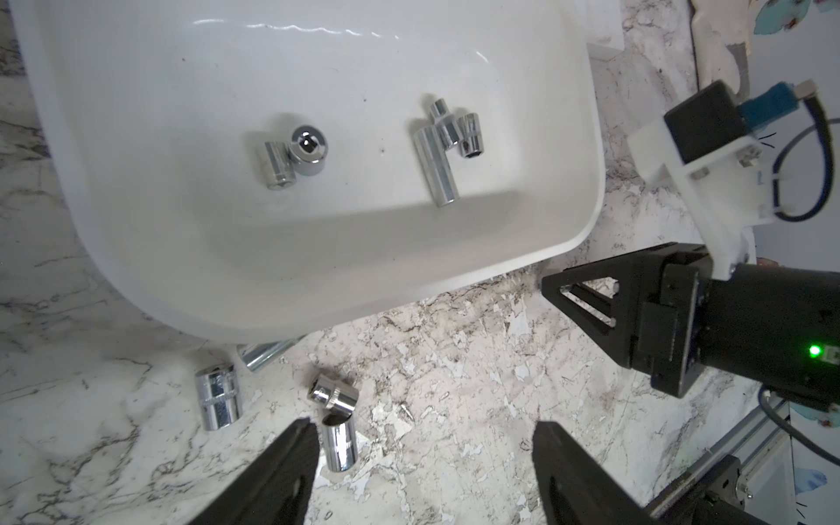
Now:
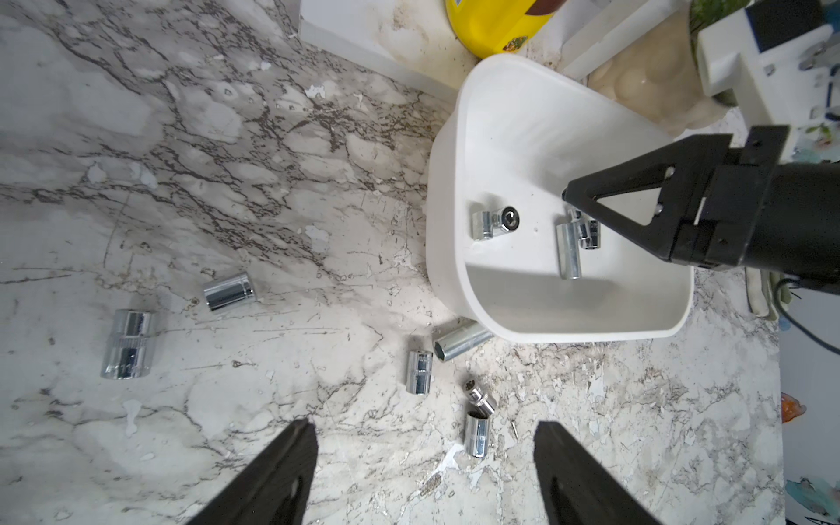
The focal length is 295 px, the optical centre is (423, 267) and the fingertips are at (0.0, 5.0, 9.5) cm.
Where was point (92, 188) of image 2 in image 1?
out of view
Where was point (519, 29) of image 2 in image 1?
out of view
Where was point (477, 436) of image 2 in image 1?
[335, 447]
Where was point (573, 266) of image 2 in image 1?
[443, 187]
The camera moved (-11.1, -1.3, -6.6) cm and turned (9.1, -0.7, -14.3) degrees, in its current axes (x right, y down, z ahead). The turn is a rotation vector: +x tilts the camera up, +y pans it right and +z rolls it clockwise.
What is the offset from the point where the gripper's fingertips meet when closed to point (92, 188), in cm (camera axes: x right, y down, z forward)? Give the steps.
Same point in image 1: out of view, so can't triangulate
Estimated depth ≈ 14.4 cm
Right of the camera ≈ -16.2 cm
Down from the camera ≈ -3.6 cm
Offset = (right, down, depth) − fingertips = (-16.2, -3.6, 14.4) − (0.0, 5.0, 9.5) = (-16.2, -8.6, 4.9) cm
Would the fingertips close on that exact spot? no
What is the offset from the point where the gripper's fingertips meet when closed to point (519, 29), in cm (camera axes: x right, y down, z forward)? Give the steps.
Same point in image 1: out of view, so can't triangulate
Estimated depth ≈ 19.9 cm
Right of the camera ≈ 6.5 cm
Down from the camera ≈ -15.1 cm
Offset = (right, down, depth) − fingertips = (6.5, -15.1, 19.9) − (0.0, 5.0, 9.5) = (6.5, -20.1, 10.4) cm
Would the fingertips close on that exact spot? no
